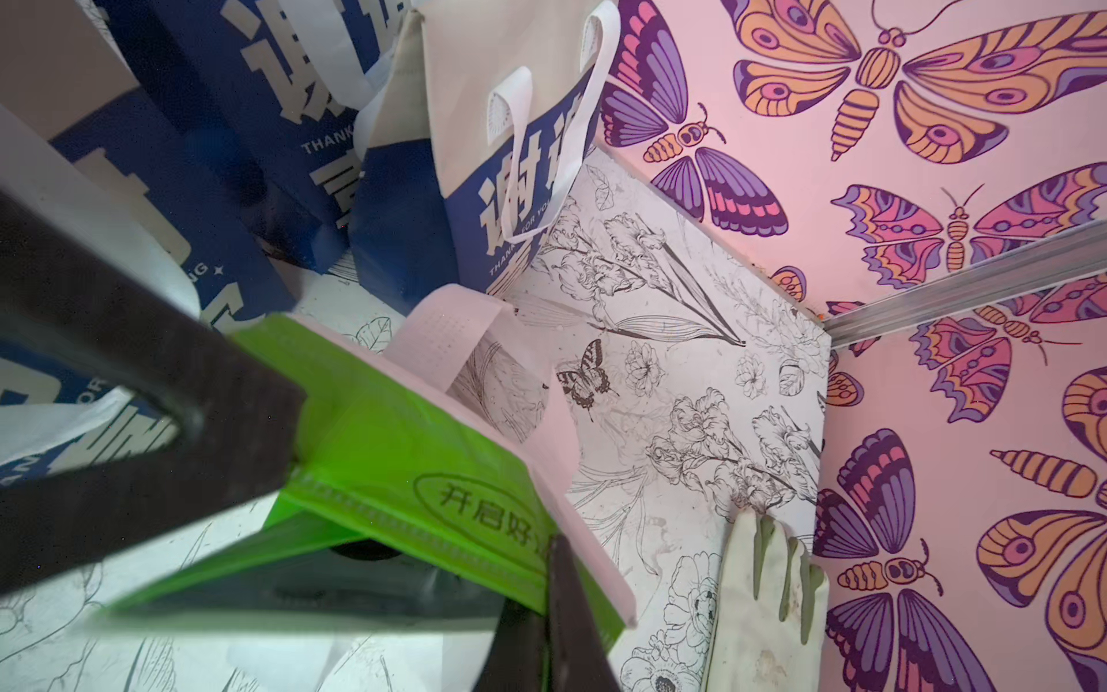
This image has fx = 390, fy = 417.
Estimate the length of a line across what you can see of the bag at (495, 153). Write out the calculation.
Actual span ≈ 15.9 cm
Edge pixels: (358, 115), (575, 175)
Apparent span = √((575 − 358)² + (175 − 115)²) = 225 px
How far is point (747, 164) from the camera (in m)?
0.518
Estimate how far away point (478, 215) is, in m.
0.237
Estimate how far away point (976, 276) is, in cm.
48.7
